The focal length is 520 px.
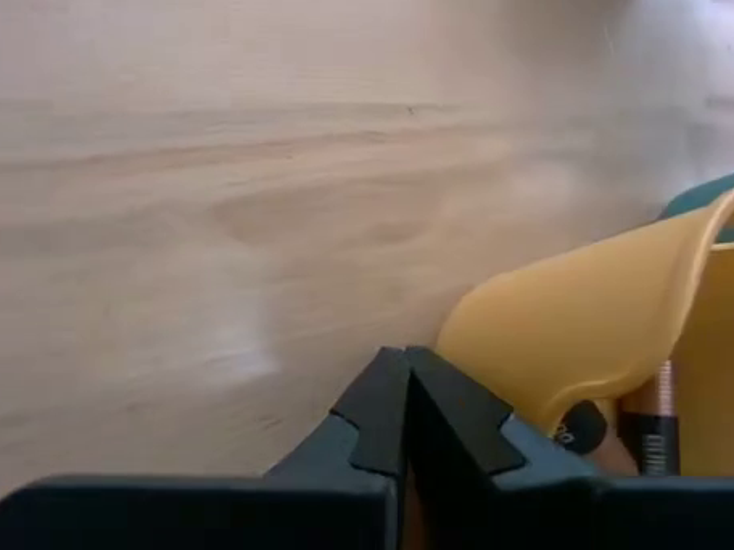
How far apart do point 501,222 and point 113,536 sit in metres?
0.12

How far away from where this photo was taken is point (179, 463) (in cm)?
8.7

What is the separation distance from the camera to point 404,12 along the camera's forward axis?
0.12m

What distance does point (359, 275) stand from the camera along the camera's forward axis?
0.11 m

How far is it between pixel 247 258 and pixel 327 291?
18mm

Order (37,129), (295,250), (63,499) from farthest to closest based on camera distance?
1. (295,250)
2. (37,129)
3. (63,499)

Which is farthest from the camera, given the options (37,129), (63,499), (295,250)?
(295,250)

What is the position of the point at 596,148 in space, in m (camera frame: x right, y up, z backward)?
(0.072, 0.040, -0.164)

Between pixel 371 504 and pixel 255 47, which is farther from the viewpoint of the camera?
pixel 255 47

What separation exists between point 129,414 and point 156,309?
0.057 ft

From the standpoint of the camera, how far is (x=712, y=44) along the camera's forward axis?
21.8 cm

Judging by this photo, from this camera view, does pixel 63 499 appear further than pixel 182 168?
No

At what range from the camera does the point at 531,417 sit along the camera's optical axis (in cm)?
8.4

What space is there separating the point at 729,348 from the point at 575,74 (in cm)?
9.0

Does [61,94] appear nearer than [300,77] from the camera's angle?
Yes

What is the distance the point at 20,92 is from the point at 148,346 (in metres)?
0.04

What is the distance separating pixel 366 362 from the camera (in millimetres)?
109

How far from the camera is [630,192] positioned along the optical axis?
0.17 m

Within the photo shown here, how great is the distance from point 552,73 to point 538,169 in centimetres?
3.2

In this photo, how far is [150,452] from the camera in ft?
0.28

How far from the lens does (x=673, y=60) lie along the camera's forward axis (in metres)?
0.20

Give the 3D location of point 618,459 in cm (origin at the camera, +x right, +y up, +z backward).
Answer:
(6.2, -4.6, -12.8)

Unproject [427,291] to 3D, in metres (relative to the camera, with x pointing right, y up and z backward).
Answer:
(0.014, -0.004, -0.120)
